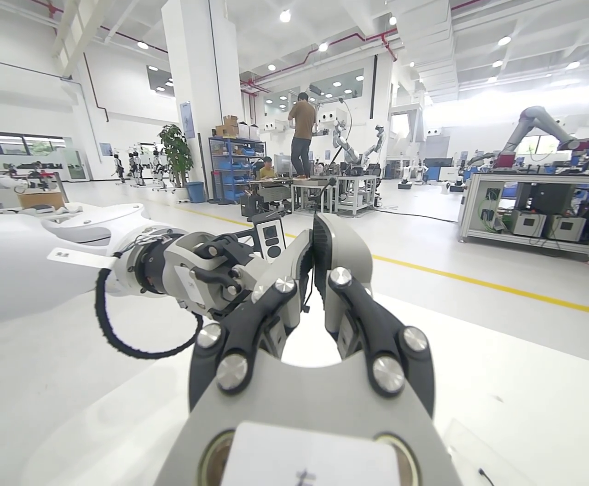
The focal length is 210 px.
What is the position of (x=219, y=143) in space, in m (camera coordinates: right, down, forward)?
(-2.083, -1.872, 4.586)

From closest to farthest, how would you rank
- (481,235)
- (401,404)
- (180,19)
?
(401,404)
(481,235)
(180,19)

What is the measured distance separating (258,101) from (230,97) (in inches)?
117.98

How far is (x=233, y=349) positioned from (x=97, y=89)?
9.011 metres

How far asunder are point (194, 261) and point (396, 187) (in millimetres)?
7211

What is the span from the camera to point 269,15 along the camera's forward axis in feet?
14.859

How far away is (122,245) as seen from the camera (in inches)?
8.00

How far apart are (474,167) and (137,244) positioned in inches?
206.06

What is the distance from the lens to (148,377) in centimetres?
35.4

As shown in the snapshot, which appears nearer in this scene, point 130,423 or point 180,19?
point 130,423

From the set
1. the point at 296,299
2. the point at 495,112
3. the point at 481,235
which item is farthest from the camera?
the point at 495,112

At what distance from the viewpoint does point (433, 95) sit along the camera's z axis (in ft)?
21.122

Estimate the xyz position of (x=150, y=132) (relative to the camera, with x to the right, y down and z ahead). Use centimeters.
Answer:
(-509.8, -299.8, 648.5)

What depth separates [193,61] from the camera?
3.928 meters

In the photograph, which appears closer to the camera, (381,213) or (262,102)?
(381,213)

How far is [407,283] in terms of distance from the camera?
6.041ft

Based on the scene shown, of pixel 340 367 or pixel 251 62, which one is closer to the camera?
pixel 340 367

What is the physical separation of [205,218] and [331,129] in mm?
2987

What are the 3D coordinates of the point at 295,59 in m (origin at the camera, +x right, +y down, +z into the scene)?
(-0.522, -5.159, 6.293)

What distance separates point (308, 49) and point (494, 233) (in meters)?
6.680

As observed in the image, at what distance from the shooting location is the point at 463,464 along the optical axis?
250 mm

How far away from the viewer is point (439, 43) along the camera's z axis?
14.680ft

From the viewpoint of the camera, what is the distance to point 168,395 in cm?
32.6
